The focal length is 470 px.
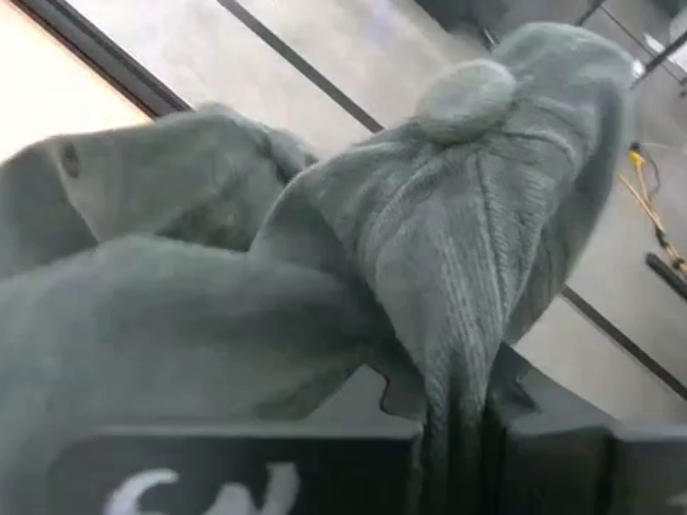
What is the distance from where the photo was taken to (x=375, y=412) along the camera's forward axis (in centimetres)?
6.0

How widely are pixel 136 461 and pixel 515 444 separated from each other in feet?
0.141

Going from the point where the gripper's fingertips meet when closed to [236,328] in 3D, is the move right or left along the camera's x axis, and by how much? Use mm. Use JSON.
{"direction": "left", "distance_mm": 47}

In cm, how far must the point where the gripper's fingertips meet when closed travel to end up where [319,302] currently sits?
2.8

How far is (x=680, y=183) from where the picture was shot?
3135mm

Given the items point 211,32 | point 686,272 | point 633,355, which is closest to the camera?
point 211,32

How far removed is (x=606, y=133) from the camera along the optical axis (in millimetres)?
101

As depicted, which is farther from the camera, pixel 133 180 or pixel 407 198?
pixel 133 180

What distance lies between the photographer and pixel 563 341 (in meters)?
1.827

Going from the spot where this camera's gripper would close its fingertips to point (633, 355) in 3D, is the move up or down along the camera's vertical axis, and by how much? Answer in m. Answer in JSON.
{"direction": "down", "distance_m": 0.429}

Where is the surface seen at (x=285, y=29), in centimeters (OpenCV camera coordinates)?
(-23.1, -92.6, 190.2)

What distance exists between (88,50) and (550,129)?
400 mm

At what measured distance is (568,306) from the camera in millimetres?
1945

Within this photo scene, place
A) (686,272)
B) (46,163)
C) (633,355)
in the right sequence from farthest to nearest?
(686,272) > (633,355) > (46,163)

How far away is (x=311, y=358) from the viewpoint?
0.114 meters

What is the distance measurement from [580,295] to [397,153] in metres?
2.196

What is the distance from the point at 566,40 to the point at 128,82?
36.9 centimetres

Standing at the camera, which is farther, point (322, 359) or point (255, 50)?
point (255, 50)

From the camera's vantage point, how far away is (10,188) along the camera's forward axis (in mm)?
178

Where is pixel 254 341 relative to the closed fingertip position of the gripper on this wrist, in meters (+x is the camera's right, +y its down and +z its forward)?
(-0.043, 0.003, 0.011)

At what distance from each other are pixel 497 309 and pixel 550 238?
35mm

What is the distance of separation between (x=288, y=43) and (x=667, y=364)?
88.19 inches

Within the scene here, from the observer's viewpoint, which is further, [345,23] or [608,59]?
[345,23]

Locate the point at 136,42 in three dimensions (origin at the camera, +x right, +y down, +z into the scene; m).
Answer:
(-0.654, -0.686, 1.532)

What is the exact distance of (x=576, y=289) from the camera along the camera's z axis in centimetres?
202.0

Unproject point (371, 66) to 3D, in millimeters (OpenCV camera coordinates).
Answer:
(128, -851, 2060)

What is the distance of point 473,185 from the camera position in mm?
91
